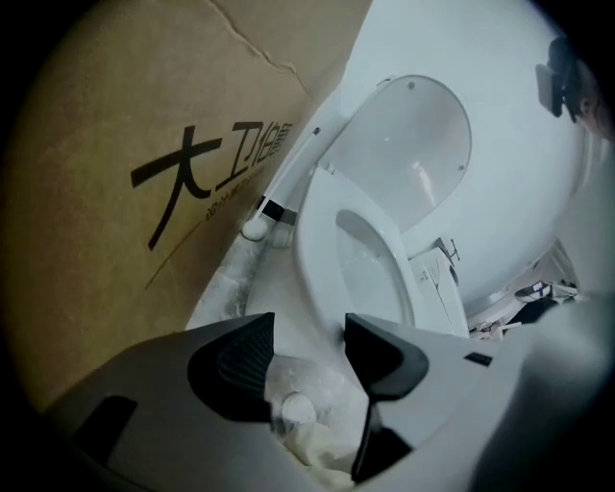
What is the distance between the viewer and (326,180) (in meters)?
0.283

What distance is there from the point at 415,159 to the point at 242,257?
0.636 m

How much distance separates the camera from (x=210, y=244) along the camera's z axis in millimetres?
228

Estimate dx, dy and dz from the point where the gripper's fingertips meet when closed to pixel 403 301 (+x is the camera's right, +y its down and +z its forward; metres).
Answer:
(0.217, 0.080, 0.187)

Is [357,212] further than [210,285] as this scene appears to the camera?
No

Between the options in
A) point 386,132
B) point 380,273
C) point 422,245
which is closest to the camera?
point 386,132

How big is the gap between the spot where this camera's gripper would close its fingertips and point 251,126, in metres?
0.186

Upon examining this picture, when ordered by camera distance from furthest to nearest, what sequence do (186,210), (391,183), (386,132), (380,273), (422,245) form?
(422,245) > (380,273) > (391,183) > (386,132) > (186,210)

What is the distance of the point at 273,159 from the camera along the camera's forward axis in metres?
0.330

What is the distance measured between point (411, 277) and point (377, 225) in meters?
0.170

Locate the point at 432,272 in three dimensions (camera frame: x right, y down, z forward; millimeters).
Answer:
(662, 146, 628)

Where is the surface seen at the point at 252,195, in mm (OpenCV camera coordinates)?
(-147, -130, 355)

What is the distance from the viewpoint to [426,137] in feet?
0.827

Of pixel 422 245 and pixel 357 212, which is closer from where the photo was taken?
pixel 357 212

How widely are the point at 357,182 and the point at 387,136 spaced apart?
0.133 meters

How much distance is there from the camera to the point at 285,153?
0.448 metres

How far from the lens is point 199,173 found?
0.089 m

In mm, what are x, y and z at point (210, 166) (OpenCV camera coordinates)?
(-81, -66, 99)

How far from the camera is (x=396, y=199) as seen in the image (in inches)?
14.41

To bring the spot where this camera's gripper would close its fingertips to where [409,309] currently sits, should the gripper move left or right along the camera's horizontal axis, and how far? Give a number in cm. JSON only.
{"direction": "right", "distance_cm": 21.9}

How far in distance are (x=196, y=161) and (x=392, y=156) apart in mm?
393

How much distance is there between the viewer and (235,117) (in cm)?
8.5

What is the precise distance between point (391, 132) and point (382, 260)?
1.102 ft

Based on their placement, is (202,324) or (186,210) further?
(202,324)

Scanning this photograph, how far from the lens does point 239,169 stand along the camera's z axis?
0.163 m

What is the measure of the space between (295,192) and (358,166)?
37.3 centimetres

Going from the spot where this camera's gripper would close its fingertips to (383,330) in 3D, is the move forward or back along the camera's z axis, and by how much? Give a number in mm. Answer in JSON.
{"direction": "back", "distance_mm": 32}
